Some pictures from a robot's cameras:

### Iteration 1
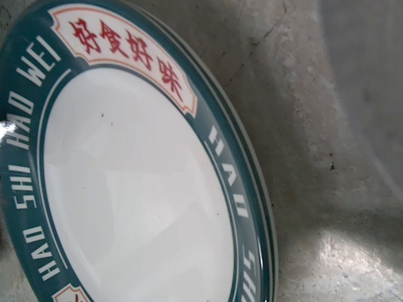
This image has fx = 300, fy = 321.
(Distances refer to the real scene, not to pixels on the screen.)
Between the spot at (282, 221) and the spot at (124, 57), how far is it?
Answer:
My estimate is 9.7 cm.
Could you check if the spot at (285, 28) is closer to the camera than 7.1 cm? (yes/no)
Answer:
no

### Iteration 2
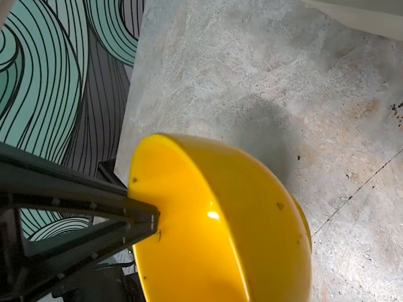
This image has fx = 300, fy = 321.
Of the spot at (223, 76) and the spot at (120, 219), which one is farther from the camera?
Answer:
Farther: the spot at (223, 76)
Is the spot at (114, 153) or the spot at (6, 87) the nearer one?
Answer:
The spot at (6, 87) is closest.
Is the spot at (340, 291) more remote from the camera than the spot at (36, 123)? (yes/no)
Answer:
no
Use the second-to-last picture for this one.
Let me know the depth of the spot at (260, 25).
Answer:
Somewhere near 12.4 cm.
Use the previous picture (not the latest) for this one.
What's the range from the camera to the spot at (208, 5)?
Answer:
The camera is 13.9 cm from the spot at (208, 5).
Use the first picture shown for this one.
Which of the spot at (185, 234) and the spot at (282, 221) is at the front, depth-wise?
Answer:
I'd say the spot at (282, 221).
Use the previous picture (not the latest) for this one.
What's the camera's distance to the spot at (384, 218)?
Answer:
Roughly 9.9 cm.
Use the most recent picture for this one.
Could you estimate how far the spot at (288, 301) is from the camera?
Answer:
Approximately 10.7 cm.
